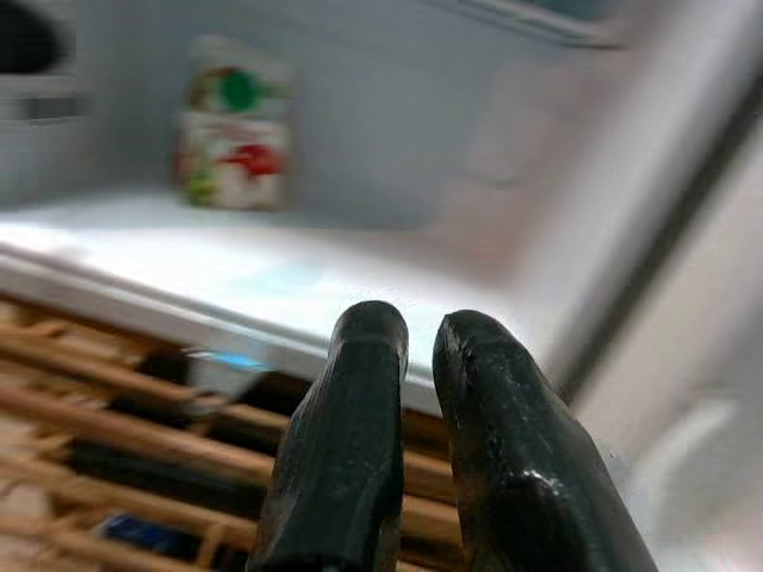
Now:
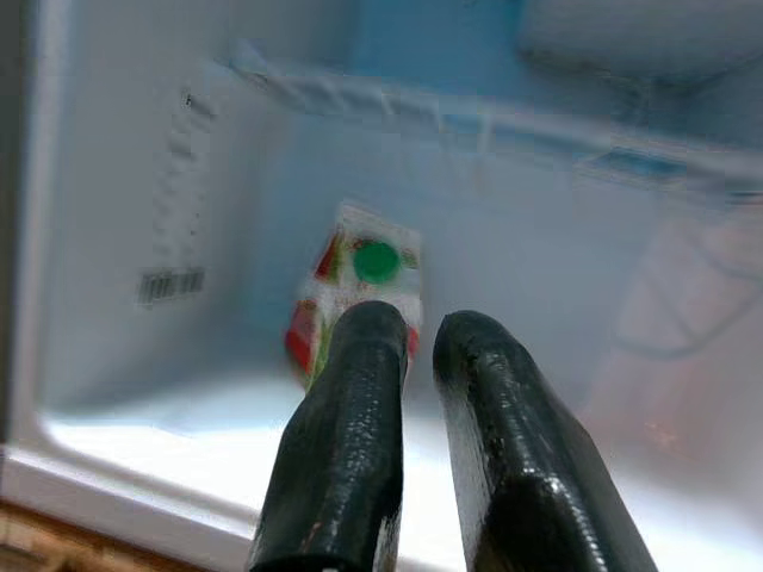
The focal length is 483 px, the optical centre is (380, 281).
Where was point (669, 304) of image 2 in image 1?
[513, 139]
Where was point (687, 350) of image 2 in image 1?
[520, 180]
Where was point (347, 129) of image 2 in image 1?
out of view
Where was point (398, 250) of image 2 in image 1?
[266, 80]
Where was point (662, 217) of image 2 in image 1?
[511, 55]
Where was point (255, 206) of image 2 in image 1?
[135, 33]
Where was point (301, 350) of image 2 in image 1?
[181, 170]
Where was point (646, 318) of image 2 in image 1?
[494, 151]
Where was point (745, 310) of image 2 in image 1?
[556, 144]
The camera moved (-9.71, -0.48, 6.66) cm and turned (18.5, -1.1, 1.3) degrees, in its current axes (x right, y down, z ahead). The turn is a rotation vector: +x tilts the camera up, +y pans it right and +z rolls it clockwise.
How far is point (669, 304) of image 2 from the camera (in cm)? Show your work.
Same point in image 1: (513, 139)
Lens distortion: small
Corrected for the turn = (513, 139) rotated by (-18.5, 1.1, -1.3) degrees = (516, 296)
Disparity in x = 516 − 669 = -153 px
Pixels from centre = 516 − 380 = 136 px
Depth = (focal length × move right − pixels from centre × move ahead) ÷ disparity = (483 × (-9.71) − 136 × 6.66) ÷ (-153) = (-4689.93 − 905.76) ÷ (-153) = -5595.69 ÷ (-153) = 36.6 cm
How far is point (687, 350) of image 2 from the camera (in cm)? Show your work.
Same point in image 1: (520, 180)
Lens distortion: small
Corrected for the turn = (520, 180) rotated by (-18.5, 1.1, -1.3) degrees = (527, 334)
Disparity in x = 527 − 687 = -160 px
Pixels from centre = 527 − 380 = 147 px
Depth = (focal length × move right − pixels from centre × move ahead) ÷ disparity = (483 × (-9.71) − 147 × 6.66) ÷ (-160) = (-4689.93 − 979.02) ÷ (-160) = -5668.95 ÷ (-160) = 35.4 cm
